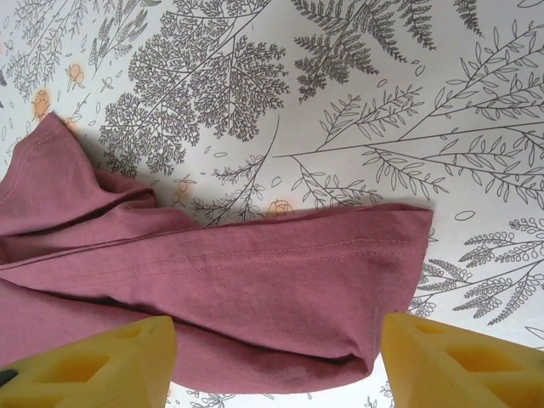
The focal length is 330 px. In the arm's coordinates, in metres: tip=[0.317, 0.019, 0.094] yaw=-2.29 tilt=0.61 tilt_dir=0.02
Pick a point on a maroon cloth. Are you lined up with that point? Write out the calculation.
Maroon cloth: at (278, 302)
Spot straight below the gripper: (340, 277)
Error right in the picture ≈ -0.031 m
Error up in the picture ≈ -0.014 m
Picture right, in the arm's axes = (cos(yaw), sin(yaw)) = (cos(-2.29), sin(-2.29)) = (-0.659, -0.752)
Picture up, in the arm's axes = (-sin(yaw), cos(yaw)) = (0.752, -0.659)
Move = error right · picture right + error up · picture up = -0.031 · (-0.659, -0.752) + (-0.014) · (0.752, -0.659) = (0.010, 0.033) m
Goal = tip + move = (0.317, 0.019) + (0.010, 0.033) = (0.327, 0.052) m
Length of the move = √(0.010² + 0.033²) = 0.034 m
Lined up (within 0.02 m)? 0.034 ≥ 0.02, so no
